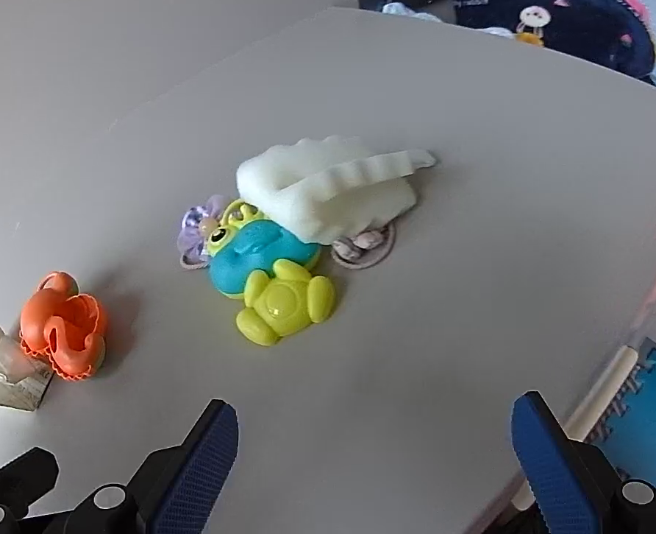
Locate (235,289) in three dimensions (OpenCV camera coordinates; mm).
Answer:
(-43, 10, 209)

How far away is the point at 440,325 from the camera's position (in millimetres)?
189

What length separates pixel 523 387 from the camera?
0.527 feet

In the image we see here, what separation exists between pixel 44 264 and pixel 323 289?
24.5 cm

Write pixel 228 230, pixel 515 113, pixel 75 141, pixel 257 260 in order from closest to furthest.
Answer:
pixel 257 260
pixel 228 230
pixel 515 113
pixel 75 141

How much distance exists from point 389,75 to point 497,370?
0.891 feet

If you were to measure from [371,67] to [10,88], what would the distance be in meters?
0.366

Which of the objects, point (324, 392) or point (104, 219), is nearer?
point (324, 392)

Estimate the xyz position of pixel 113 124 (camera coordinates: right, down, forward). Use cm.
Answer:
(-24.2, -15.9, 44.9)

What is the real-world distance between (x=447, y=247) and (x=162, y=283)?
0.160m

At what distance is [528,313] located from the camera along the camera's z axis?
0.595 ft

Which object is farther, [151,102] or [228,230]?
[151,102]

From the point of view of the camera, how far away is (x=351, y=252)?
8.50 inches

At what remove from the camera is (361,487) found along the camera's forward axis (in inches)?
5.99

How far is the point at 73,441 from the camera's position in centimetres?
19.5

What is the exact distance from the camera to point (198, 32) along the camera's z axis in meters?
0.459

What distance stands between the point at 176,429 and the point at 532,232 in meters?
0.194

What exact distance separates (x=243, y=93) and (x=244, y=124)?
0.213 feet

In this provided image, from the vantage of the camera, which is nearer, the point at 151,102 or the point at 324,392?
the point at 324,392

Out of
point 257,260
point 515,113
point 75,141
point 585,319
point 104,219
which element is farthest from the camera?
point 75,141

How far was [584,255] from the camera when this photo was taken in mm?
192

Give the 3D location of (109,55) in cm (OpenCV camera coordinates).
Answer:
(-23.9, -22.7, 41.1)

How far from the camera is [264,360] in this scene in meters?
0.200
